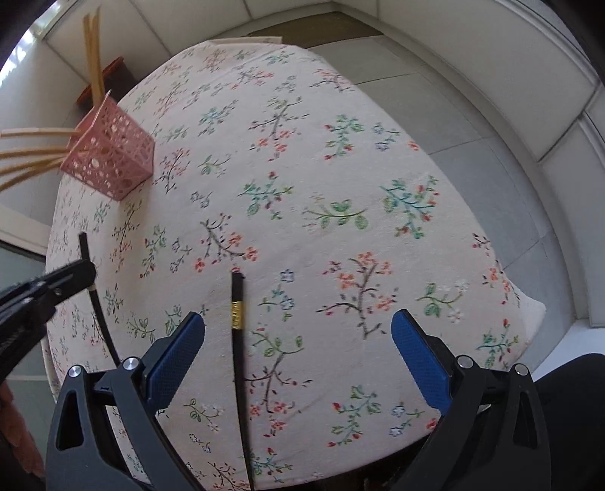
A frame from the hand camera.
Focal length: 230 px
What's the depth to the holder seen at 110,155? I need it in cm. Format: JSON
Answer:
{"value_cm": 16.2}
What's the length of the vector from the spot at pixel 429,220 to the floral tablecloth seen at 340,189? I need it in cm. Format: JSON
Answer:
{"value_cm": 7.0}
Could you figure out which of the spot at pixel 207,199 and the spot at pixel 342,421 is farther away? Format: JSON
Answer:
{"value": "spot at pixel 207,199"}
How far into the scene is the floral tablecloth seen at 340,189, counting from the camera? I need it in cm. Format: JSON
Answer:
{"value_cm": 16.7}
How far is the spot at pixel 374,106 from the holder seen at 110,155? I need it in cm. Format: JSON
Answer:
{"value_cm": 26.4}
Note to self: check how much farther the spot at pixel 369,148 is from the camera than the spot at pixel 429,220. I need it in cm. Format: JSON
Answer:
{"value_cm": 2.3}
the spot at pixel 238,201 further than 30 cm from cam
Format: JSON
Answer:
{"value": false}
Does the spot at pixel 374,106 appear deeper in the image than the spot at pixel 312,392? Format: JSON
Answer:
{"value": true}
